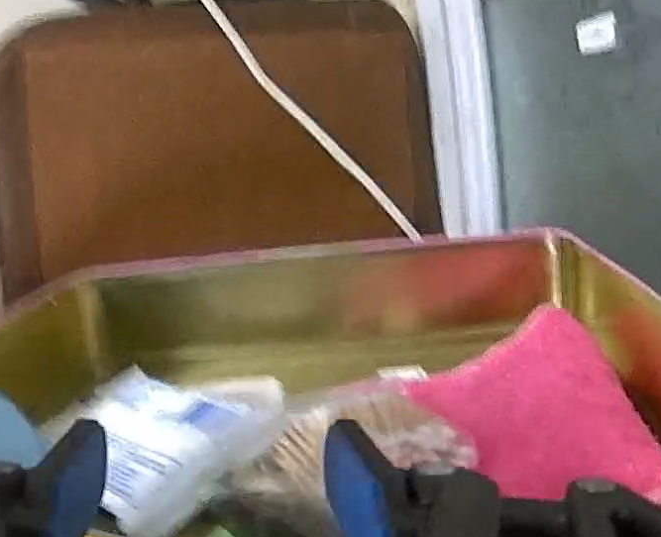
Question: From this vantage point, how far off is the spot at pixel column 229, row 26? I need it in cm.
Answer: About 52.8 cm from the camera.

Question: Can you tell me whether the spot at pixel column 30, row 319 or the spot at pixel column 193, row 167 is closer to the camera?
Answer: The spot at pixel column 30, row 319 sits closer.

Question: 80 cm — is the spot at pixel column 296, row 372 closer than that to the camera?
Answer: yes

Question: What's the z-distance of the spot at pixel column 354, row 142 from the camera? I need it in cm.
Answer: Looks like 59.5 cm.

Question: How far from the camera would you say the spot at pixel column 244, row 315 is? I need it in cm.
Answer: Estimated at 43.8 cm.

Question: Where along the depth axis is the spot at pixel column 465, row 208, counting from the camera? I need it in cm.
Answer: Its depth is about 62.2 cm.

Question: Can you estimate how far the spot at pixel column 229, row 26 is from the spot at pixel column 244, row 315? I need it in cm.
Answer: About 22.9 cm, straight-line.

